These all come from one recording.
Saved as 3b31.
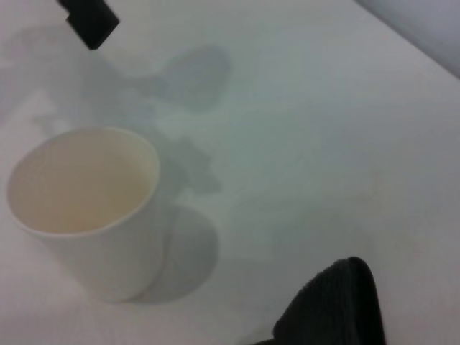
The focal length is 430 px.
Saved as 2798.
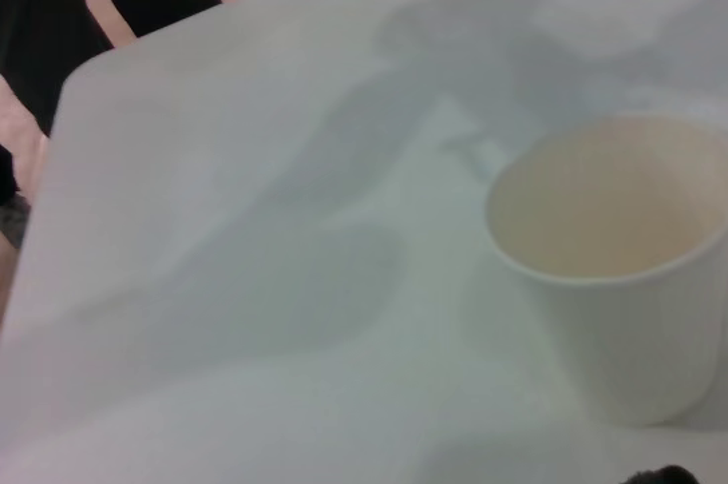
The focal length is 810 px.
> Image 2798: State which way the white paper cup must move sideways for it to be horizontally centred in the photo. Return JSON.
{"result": "left"}
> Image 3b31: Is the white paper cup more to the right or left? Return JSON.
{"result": "left"}
